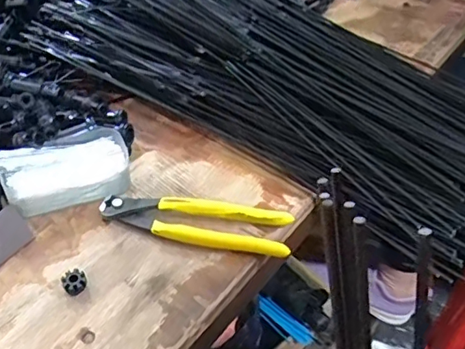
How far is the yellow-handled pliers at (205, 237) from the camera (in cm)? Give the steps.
Edge pixels: (102, 216), (283, 243)
Physical span across the view ≈ 16.2 cm
Span in the image = sqrt((283 - 102)^2 + (243 - 216)^2) = 183 px
Focal length ≈ 520 px
Distance = focal length * physical span / span in the image = 520 * 16.2 / 183 = 46.0 cm
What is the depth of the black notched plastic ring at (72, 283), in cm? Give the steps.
Edge pixels: (74, 268), (74, 296)
Physical span across the view ≈ 2.2 cm
Span in the image = 296 - 268 = 28 px
Distance = focal length * physical span / span in the image = 520 * 2.2 / 28 = 40.9 cm
